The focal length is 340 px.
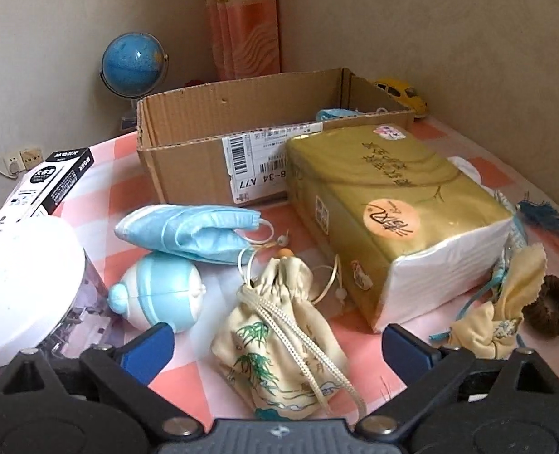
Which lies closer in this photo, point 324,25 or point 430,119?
point 430,119

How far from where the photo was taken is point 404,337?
0.12 m

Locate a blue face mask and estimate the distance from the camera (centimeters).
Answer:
[192,232], 16.2 centimeters

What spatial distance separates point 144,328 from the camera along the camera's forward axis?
0.17 metres

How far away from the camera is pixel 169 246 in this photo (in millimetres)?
159

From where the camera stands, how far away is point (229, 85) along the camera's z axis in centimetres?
32.8

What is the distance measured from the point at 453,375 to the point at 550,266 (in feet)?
0.70

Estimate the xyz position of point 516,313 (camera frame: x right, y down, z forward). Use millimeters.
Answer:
(132, 46, 150)

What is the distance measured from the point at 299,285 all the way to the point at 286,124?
0.25 metres

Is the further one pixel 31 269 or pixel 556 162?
pixel 556 162

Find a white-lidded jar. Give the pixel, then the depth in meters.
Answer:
(12, 291), 0.125 meters

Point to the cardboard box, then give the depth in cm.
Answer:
[201, 150], 22.3 cm

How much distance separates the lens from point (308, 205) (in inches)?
8.71

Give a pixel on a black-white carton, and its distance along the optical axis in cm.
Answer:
(43, 186), 29.9 cm

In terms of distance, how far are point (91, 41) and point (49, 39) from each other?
162mm

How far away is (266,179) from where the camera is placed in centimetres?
25.7

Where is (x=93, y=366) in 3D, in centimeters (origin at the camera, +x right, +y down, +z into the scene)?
(-5.2, 3.8, 7.8)

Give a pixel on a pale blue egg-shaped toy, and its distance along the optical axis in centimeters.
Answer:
(160, 293), 16.1 centimeters

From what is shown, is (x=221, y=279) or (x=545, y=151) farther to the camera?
(x=545, y=151)

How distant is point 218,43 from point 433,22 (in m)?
0.63

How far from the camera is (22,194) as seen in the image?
29.3 cm

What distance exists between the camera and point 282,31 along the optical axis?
2.539 feet

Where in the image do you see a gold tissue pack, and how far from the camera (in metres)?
(392, 218), 0.161 metres
